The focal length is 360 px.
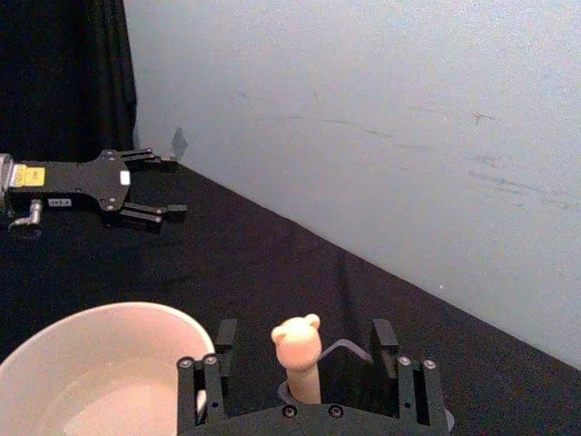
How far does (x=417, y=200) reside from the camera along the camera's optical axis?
0.44 metres

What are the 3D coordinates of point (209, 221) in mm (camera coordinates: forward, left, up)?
(582, 128, -5)

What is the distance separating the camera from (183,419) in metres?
0.11

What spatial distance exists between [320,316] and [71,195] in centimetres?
27.5

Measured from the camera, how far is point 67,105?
87.1 centimetres

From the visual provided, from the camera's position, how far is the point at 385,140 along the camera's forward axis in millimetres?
450

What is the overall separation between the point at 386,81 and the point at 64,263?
458mm

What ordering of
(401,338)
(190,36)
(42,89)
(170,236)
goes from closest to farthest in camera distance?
1. (401,338)
2. (170,236)
3. (190,36)
4. (42,89)

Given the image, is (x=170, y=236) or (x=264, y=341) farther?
(x=170, y=236)

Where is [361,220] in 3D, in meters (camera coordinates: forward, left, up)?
(0.508, -0.104, -0.003)

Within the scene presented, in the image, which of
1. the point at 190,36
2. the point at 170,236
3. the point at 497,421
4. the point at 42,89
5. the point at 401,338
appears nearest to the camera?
the point at 497,421

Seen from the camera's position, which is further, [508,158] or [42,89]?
[42,89]

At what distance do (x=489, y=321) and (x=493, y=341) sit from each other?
0.04 metres

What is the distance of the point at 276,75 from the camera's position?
55.0 cm

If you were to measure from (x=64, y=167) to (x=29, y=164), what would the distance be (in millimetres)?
29

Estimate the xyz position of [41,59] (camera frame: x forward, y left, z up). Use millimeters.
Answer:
(807, 563, 362)

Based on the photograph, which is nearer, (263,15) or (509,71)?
(509,71)

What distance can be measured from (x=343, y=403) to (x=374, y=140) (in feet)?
1.13

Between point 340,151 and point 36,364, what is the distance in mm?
408

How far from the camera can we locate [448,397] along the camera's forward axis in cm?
31.5

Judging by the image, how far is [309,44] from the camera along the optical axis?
0.49 m

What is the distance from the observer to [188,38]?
68.3cm

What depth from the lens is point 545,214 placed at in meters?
0.35
